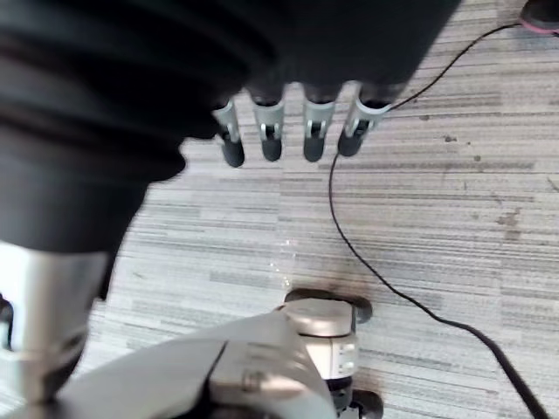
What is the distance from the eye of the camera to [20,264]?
0.07 metres

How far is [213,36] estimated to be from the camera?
0.145 feet

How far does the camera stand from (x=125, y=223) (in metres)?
0.07

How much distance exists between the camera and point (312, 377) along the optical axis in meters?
0.12

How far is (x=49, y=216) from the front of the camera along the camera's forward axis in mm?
66

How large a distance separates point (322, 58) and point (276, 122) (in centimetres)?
11.9

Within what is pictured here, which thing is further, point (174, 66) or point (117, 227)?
point (117, 227)

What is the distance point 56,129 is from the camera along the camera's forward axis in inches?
1.89

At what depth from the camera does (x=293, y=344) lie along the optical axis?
0.524ft

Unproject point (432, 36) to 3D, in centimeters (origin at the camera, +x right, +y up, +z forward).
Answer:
(3.9, 4.4, 6.3)

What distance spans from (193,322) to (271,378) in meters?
0.64

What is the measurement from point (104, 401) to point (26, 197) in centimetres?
5.2

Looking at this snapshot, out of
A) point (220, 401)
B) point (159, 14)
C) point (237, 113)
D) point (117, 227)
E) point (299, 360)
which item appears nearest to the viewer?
point (159, 14)

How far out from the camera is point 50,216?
0.216ft

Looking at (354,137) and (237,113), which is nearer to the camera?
(354,137)

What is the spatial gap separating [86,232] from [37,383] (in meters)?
0.05

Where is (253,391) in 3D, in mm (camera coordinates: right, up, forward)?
(-7, -67, 103)

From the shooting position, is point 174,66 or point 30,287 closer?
point 174,66

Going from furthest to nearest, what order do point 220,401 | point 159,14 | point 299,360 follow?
point 299,360 → point 220,401 → point 159,14

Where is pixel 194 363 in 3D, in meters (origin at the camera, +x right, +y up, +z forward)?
(-0.033, -0.062, 0.113)

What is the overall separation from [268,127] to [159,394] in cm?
16.7

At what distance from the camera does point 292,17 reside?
0.05m
